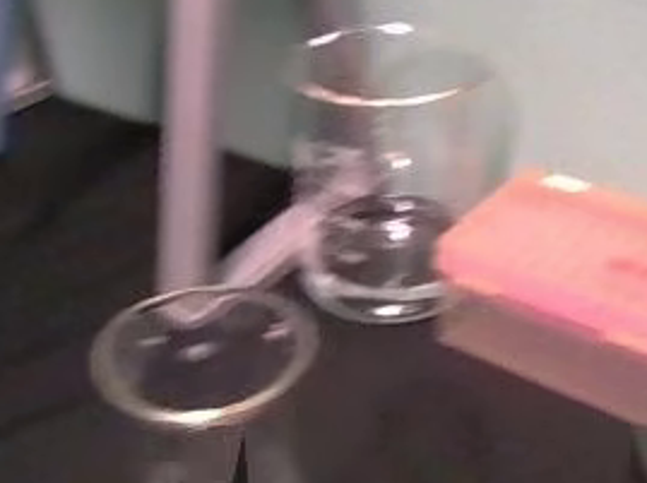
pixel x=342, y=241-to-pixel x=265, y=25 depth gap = 10.9 cm
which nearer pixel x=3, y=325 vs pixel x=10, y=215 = pixel x=3, y=325
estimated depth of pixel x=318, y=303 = 46.2 cm
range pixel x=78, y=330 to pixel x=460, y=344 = 17.7 cm
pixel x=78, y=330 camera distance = 45.5 cm
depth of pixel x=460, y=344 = 42.9 cm
